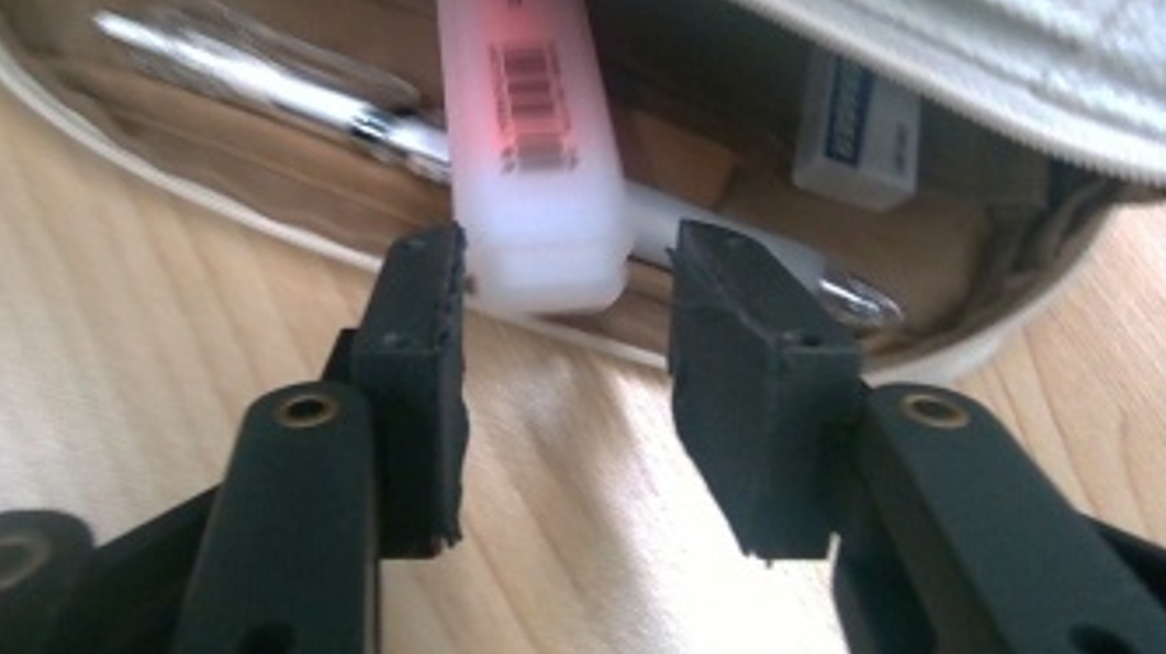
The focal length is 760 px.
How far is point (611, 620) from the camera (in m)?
0.122
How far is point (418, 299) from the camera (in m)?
0.078
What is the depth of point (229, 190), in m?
0.133
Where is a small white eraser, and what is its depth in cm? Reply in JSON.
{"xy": [863, 110], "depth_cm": 13.7}
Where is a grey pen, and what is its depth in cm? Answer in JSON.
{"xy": [201, 47], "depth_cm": 13.7}
